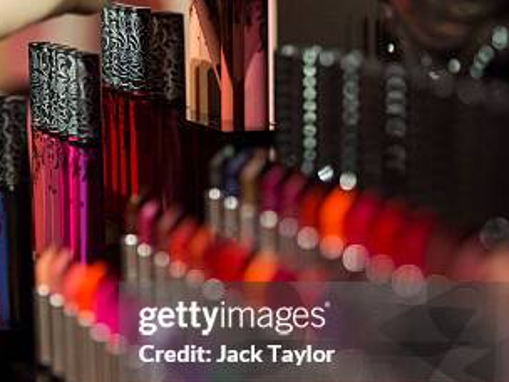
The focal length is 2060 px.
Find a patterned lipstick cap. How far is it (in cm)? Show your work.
Position in the image: (12, 141)
Opposite edges: (12, 96), (14, 188)
Size in the image = √((14 − 12)² + (188 − 96)²) = 92 px
Real size ≈ 4.7 cm
Depth = focal length × real size / size in the image = 2060 × 4.7 / 92 = 105.2 cm
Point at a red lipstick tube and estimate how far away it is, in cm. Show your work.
Position in the image: (84, 158)
Opposite edges: (81, 51), (87, 263)
Size in the image = √((87 − 81)² + (263 − 51)²) = 212 px
Real size ≈ 10.8 cm
Depth = focal length × real size / size in the image = 2060 × 10.8 / 212 = 104.9 cm
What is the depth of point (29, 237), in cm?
107.3
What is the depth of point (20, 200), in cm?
106.6
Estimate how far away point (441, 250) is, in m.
0.88
